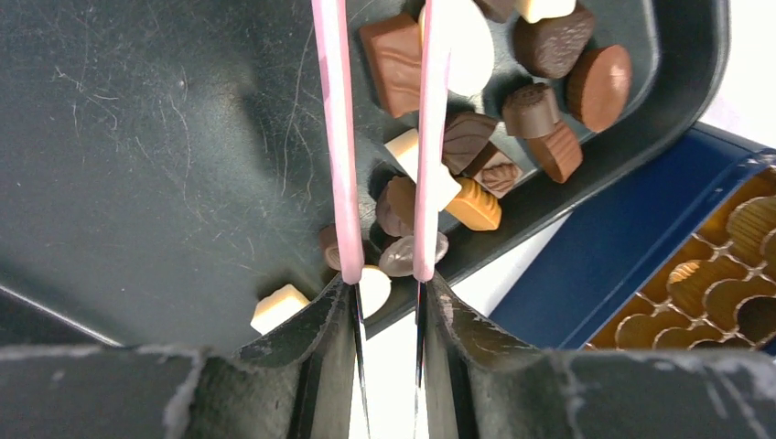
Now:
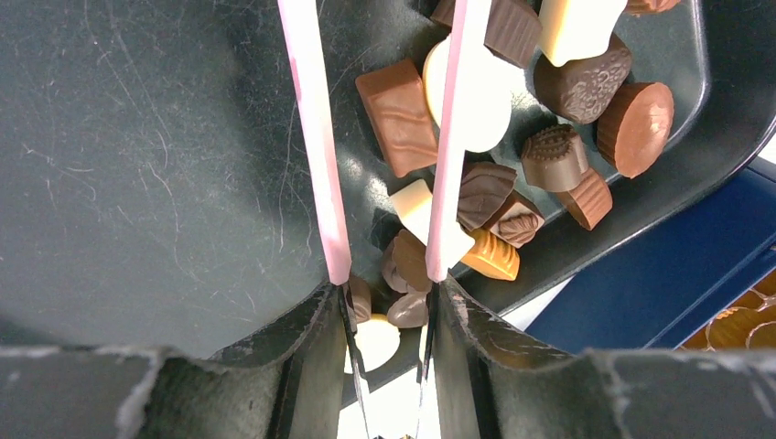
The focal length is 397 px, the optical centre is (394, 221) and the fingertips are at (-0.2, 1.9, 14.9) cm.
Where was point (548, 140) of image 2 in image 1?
[525, 94]
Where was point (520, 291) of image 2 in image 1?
[501, 240]
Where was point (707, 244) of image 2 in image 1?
[663, 195]
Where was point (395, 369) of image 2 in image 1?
[387, 317]
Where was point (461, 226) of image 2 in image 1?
[448, 169]
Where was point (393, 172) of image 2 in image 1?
[390, 114]
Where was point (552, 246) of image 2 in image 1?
[529, 200]
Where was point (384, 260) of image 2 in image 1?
[379, 205]
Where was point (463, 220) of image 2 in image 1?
[450, 162]
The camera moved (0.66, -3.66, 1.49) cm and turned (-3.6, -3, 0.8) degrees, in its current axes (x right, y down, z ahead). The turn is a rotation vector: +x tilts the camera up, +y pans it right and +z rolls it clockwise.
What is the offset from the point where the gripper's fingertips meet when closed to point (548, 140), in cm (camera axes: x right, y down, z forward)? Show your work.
Same point in image 1: (525, 94)
Lens distortion: small
Corrected for the turn = (525, 94) rotated by (3.6, 3, -0.8) degrees = (550, 61)
Parallax in y = 61 - 140 = -79 px
Pixels from centre = 61 - 221 = -160 px
Depth = (focal length * move down - pixels from centre * move ahead) / parallax = (397 * (-3.66) - (-160) * 1.49) / (-79) = (-1453.02 - (-238.4)) / (-79) = -1214.62 / (-79) = 15.4 cm
Right of the camera = (x - centre x) * depth / focal length = (548 - 394) * 15.4 / 397 = 6.0 cm
Down from the camera = (y - centre y) * depth / focal length = (140 - 221) * 15.4 / 397 = -3.1 cm
Offset = (right, down, depth) - fingertips = (6.0, -3.1, 15.4) - (-0.2, 1.9, 14.9) = (6.2, -5.0, 0.5) cm
Is that point where the fingertips would close? no
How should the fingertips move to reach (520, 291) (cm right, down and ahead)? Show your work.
Same point in image 1: (501, 240)
Lens distortion: small
Corrected for the turn = (501, 240) rotated by (3.6, 3, -0.8) degrees = (524, 213)
Parallax in y = 213 - 291 = -78 px
Pixels from centre = 213 - 221 = -8 px
Depth = (focal length * move down - pixels from centre * move ahead) / parallax = (397 * (-3.66) - (-8) * 1.49) / (-78) = (-1453.02 - (-11.92)) / (-78) = -1441.1 / (-78) = 18.5 cm
Right of the camera = (x - centre x) * depth / focal length = (520 - 394) * 18.5 / 397 = 5.9 cm
Down from the camera = (y - centre y) * depth / focal length = (291 - 221) * 18.5 / 397 = 3.3 cm
Offset = (right, down, depth) - fingertips = (5.9, 3.3, 18.5) - (-0.2, 1.9, 14.9) = (6.1, 1.4, 3.6) cm
Is that point where the fingertips would close? no
